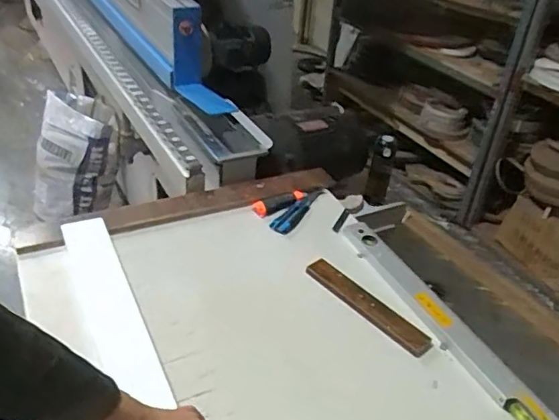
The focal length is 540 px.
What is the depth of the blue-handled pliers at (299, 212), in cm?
122.1
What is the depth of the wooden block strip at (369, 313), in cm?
98.4
